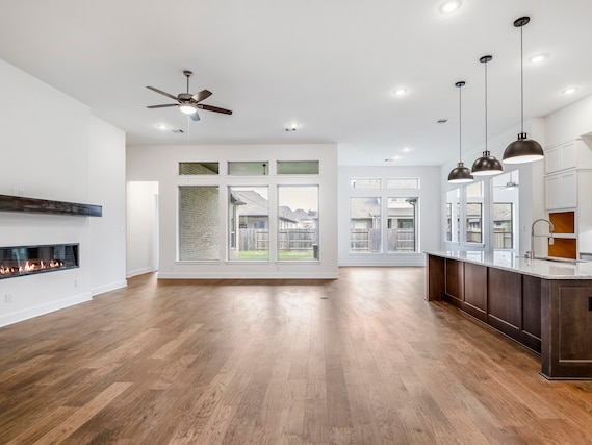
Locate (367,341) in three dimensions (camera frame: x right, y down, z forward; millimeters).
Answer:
(789, 1299, 3520)

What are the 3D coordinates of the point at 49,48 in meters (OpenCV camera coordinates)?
(-2.94, -2.07, 3.87)

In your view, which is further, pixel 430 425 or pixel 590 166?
pixel 590 166

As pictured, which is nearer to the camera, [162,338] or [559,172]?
[162,338]

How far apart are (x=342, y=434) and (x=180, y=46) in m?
4.11

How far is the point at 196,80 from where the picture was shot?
462 cm

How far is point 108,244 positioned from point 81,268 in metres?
1.02

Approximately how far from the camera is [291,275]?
806cm

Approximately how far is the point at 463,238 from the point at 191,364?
8.63m

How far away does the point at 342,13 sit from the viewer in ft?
10.4

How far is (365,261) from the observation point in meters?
10.7

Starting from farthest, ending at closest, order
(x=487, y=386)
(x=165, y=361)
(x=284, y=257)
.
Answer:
1. (x=284, y=257)
2. (x=165, y=361)
3. (x=487, y=386)

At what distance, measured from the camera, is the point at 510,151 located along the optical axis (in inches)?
141

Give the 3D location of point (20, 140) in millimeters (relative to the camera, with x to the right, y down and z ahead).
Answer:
(-3757, -1121, 4428)

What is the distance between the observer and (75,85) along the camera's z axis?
4.87 metres

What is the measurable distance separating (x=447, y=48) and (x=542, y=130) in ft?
12.8

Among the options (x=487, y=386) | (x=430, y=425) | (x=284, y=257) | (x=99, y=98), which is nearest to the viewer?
(x=430, y=425)

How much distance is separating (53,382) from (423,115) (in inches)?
253

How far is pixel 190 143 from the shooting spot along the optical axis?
8063 mm

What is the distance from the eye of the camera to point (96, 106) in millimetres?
5676

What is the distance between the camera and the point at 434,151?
8.84 meters

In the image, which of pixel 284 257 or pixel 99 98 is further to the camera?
pixel 284 257

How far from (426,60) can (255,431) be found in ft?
14.3
